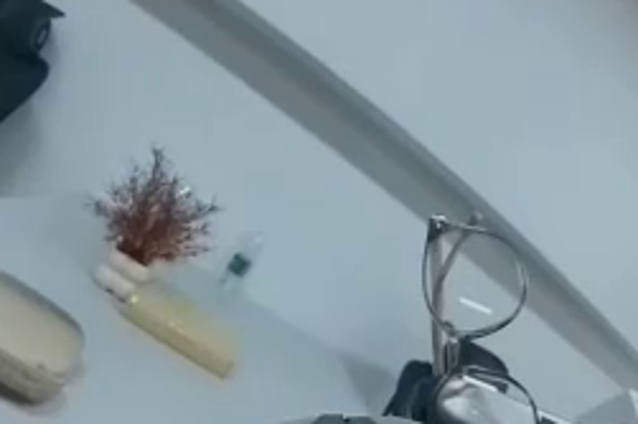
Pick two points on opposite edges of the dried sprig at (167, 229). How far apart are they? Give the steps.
Actual span ≈ 19.8 cm
Edges: (119, 181), (195, 257)
Apparent span = √((195 - 119)² + (257 - 181)²) = 107 px
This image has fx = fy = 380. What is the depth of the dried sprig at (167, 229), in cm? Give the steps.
Distance = focal length × actual span / apparent span = 380 × 19.8 / 107 = 70.3 cm
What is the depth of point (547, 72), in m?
1.230
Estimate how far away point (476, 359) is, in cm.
108.8
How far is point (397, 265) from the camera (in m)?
1.341
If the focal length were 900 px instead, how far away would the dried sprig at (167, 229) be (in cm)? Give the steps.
Distance = focal length × actual span / apparent span = 900 × 19.8 / 107 = 166.5 cm
